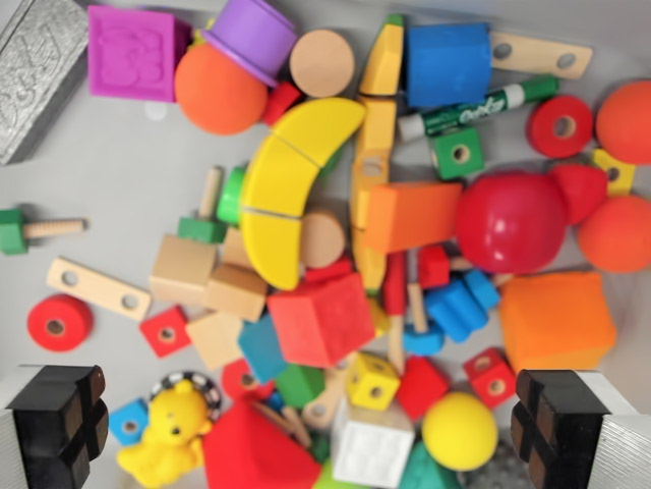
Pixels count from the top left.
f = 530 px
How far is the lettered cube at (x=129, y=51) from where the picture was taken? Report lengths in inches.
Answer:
Estimated at 13.4 inches.
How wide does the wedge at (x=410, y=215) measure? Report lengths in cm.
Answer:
Close to 4.8 centimetres.
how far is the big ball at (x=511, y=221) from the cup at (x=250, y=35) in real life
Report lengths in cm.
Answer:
About 20.8 centimetres apart.
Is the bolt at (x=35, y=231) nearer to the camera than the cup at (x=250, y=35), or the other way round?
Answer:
The cup, it seems.
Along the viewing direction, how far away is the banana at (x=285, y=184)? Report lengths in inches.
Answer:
Somewhere near 13.8 inches.
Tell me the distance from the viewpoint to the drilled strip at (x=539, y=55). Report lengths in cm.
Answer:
Its depth is about 38.7 centimetres.
